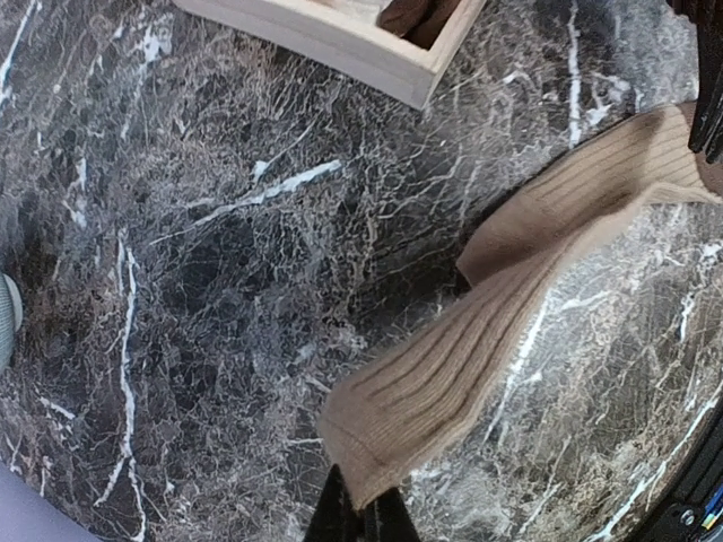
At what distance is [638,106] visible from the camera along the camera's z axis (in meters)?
0.17

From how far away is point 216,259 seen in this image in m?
0.20

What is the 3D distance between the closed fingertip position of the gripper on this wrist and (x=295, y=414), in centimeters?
12.4

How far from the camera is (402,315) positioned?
197 mm

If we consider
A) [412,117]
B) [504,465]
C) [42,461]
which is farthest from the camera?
[42,461]

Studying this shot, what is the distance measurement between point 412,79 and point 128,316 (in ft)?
0.67

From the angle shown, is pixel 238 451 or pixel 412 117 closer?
pixel 412 117

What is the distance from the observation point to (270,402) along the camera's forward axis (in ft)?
0.68

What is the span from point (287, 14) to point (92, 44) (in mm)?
162

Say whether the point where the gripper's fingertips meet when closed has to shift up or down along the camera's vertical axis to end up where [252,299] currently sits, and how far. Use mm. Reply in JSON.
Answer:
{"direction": "up", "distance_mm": 39}

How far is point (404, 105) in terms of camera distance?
0.602 ft

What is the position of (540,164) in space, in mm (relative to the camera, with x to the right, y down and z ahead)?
(99, -57, 182)

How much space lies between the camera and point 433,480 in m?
0.21

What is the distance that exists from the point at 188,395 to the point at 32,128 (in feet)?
0.72

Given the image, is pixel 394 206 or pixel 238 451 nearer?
pixel 394 206

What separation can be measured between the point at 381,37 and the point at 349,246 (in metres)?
0.10

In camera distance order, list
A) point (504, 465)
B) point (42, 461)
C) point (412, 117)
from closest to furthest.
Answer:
point (412, 117) < point (504, 465) < point (42, 461)

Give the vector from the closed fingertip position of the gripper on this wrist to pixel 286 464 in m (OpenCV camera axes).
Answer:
(-0.042, 0.062, 0.121)

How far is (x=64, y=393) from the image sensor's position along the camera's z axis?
22.1 centimetres

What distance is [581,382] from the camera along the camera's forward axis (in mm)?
195

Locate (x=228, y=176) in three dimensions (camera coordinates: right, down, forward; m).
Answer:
(-0.065, -0.051, 0.194)

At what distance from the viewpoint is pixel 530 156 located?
0.596 ft

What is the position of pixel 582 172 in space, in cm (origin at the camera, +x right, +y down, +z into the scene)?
(11.8, -5.2, 17.1)

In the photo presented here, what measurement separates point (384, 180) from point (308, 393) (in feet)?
0.40

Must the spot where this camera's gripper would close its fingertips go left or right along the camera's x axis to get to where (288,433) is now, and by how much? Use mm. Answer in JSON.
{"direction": "left", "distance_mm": 39}

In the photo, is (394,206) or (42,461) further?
(42,461)

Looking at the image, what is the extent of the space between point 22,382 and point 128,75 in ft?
0.82
